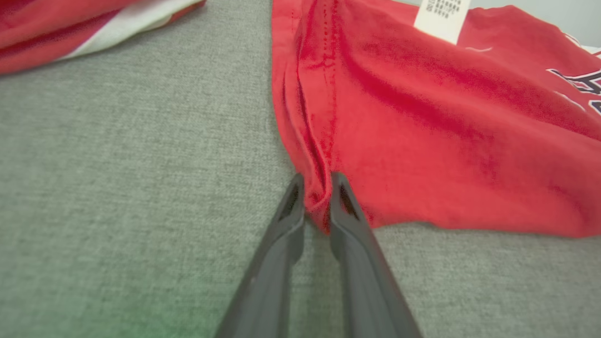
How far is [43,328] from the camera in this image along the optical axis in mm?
68

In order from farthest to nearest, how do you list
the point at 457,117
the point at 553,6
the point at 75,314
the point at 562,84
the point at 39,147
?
the point at 553,6
the point at 562,84
the point at 457,117
the point at 39,147
the point at 75,314

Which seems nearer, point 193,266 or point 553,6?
point 193,266

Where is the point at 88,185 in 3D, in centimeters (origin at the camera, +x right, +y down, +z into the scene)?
(-6.7, 0.5, 8.7)

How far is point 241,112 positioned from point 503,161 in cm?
11.3

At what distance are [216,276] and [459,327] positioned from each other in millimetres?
77

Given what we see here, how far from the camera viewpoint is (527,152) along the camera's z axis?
109 mm

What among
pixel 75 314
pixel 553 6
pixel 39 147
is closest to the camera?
pixel 75 314

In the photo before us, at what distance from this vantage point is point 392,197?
0.10m

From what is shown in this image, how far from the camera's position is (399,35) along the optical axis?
4.86 inches

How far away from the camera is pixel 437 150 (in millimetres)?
114

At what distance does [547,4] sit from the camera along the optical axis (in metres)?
0.42

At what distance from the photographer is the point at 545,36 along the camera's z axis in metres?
0.20

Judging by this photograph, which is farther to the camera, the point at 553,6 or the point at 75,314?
the point at 553,6

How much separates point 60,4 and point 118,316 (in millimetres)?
114

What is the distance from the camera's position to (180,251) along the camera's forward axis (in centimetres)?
8.2

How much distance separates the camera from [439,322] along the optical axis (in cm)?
8.5

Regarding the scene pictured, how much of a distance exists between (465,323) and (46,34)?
18.4 centimetres

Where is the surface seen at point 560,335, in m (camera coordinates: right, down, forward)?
(0.091, 0.059, 0.089)

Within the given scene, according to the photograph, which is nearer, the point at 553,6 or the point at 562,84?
the point at 562,84

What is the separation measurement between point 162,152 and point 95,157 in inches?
0.83

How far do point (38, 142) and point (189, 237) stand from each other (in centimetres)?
6.3

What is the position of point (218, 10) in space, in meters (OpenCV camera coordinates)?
(-0.050, -0.095, 0.159)
